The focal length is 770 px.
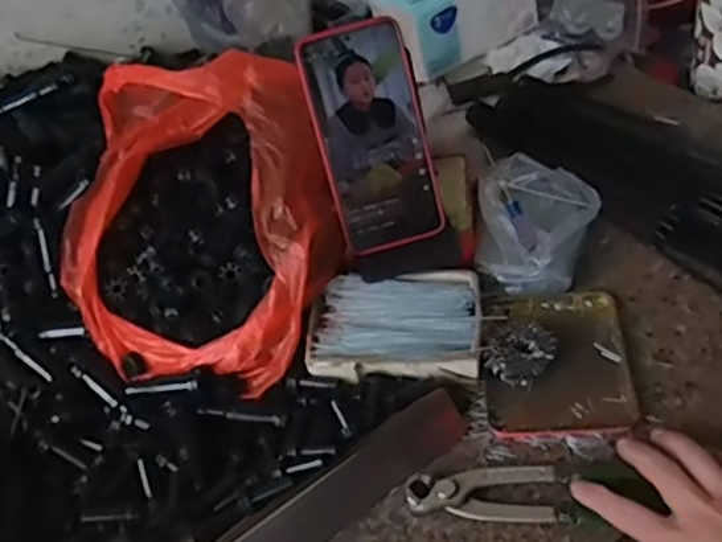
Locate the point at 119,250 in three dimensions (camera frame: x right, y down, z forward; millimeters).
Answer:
(-192, -16, 614)

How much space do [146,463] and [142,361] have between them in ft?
0.257

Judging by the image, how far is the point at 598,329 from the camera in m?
0.578

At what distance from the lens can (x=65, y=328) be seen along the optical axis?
24.23 inches

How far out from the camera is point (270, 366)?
0.559 m

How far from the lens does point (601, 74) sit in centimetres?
79.7

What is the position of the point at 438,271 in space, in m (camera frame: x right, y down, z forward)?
(0.060, 0.001, 0.598)

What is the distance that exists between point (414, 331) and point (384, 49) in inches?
8.07

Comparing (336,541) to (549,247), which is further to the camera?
(549,247)

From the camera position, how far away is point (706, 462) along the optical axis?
456 mm

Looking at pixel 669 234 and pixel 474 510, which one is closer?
pixel 474 510

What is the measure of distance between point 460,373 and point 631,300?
150 millimetres

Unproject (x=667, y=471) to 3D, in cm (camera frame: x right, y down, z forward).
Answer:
(18.1, 11.9, 45.7)

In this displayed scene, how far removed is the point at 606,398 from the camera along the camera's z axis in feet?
1.761

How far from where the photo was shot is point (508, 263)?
59.7 cm

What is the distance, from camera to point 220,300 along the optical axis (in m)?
0.587

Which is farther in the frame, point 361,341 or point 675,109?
point 675,109

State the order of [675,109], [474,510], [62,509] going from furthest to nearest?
[675,109] > [62,509] > [474,510]

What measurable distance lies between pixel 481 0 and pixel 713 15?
21.4 cm

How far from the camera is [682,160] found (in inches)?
26.59

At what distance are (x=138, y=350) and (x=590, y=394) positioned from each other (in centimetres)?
33.2

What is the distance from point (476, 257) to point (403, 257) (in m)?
0.062

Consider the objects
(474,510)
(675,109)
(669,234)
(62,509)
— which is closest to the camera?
(474,510)
